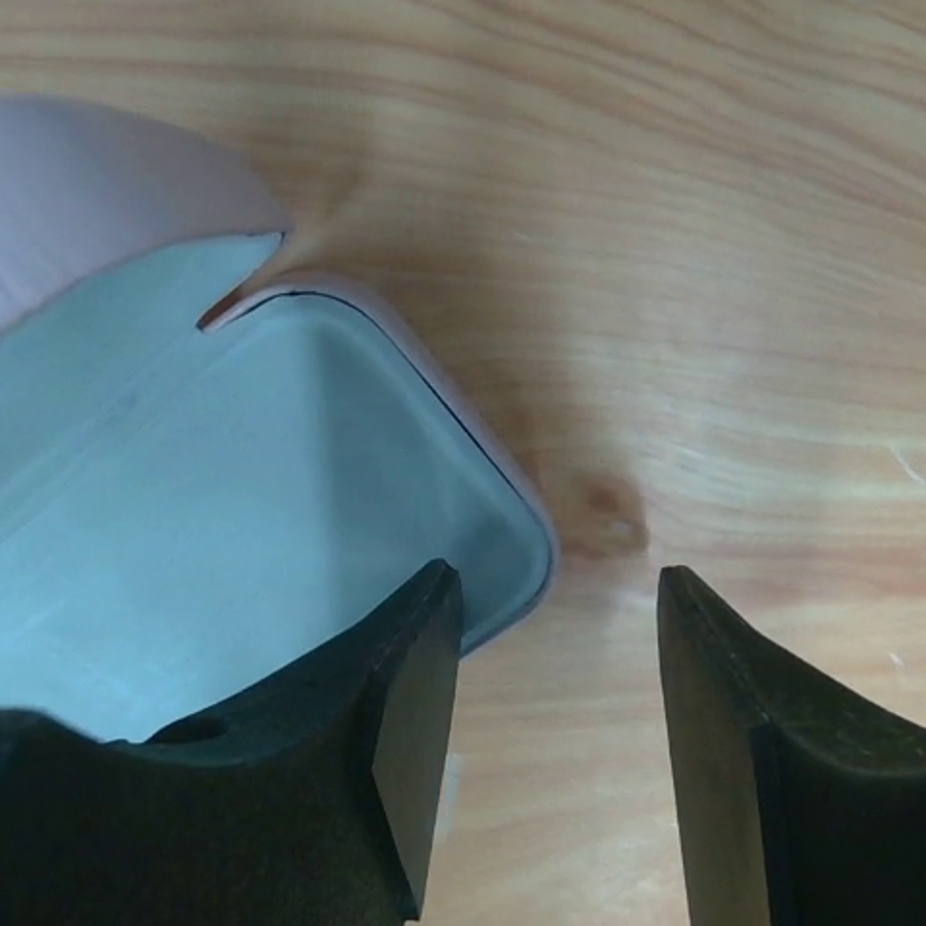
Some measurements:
> Would a move to the left bring the gripper in line with the lid? Reply YES or NO.
YES
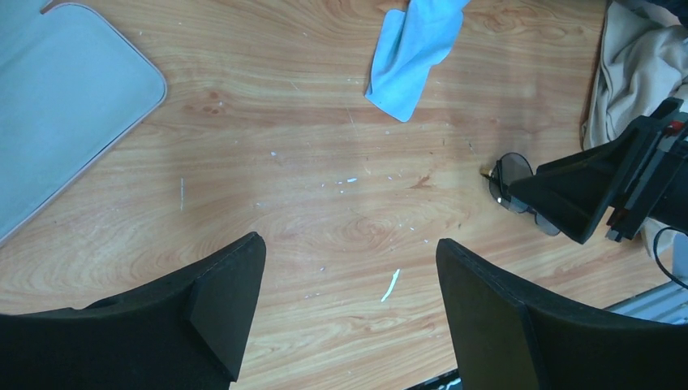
> Would a move to the left bring the gripper in line with the light blue cloth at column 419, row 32? Reply YES or NO.
NO
